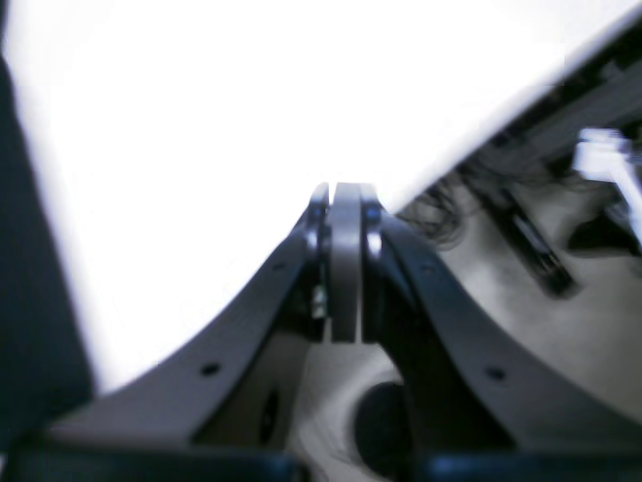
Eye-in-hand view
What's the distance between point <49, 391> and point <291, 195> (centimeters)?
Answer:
12.8 cm
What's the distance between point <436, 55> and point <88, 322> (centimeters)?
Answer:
21.2 cm
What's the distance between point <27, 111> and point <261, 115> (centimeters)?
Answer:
10.1 cm
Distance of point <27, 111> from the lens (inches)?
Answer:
6.7 in
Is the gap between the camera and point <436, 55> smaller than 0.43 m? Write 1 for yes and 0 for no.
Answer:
1
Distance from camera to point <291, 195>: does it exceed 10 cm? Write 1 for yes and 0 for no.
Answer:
1
